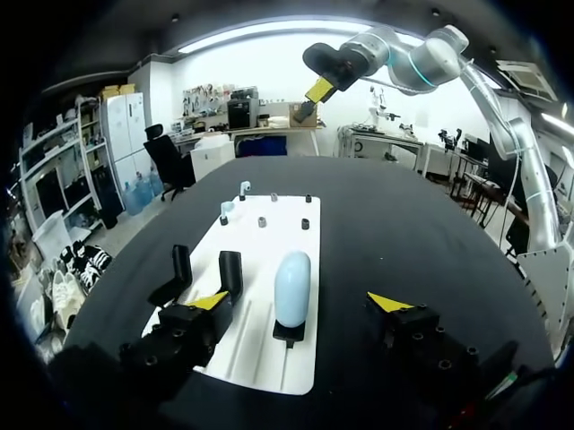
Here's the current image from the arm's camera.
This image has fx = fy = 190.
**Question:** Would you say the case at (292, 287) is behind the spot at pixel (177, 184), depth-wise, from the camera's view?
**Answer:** no

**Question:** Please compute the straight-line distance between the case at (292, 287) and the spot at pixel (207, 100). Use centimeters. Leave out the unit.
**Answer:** 366.7

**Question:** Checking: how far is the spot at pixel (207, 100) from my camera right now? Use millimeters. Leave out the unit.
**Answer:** 2512

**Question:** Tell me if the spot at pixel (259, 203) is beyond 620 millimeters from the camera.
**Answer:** no

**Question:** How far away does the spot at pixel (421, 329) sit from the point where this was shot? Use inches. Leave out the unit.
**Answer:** 2.4

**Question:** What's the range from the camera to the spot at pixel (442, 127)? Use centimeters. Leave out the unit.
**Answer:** 233.0

